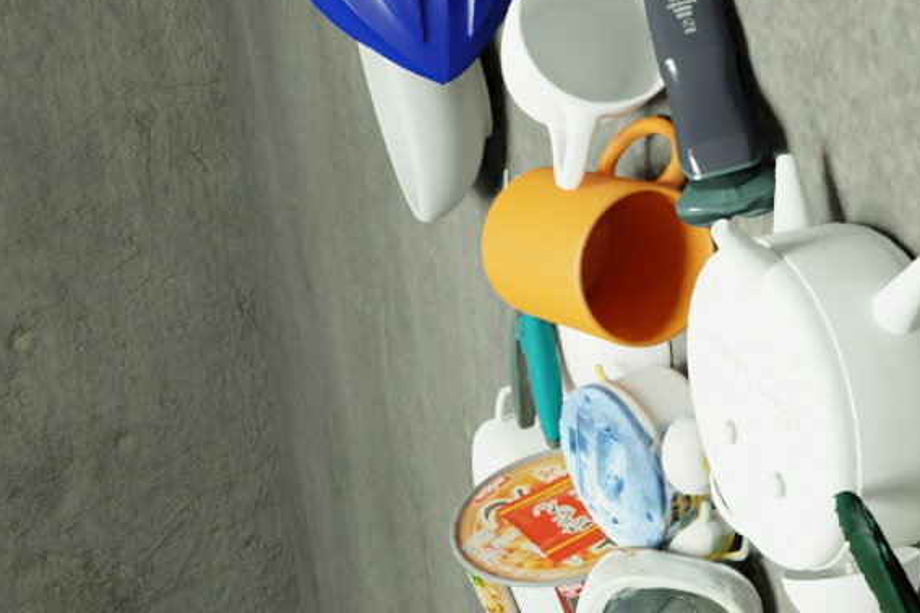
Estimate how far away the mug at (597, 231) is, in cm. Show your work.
Edges: (481, 236), (712, 238)
Physical size ≈ 11.3 cm
Apparent size = √((712 − 481)² + (238 − 236)²) = 231 px
Focal length ≈ 1490 px
Distance = focal length × physical size / apparent size = 1490 × 11.3 / 231 = 72.9 cm
